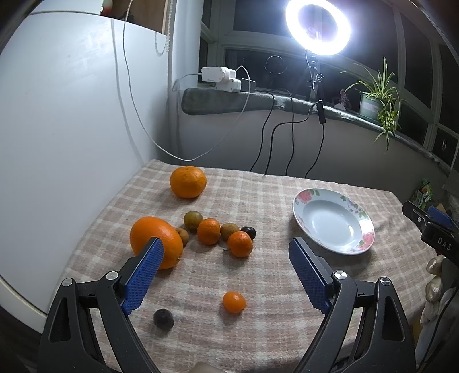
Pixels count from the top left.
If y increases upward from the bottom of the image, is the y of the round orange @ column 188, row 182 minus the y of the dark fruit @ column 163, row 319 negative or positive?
Positive

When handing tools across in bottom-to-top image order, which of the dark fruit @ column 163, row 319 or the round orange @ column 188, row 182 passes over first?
The dark fruit

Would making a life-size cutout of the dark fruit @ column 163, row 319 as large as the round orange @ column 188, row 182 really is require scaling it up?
Yes

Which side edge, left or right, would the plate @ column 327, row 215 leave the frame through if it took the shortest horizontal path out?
Right

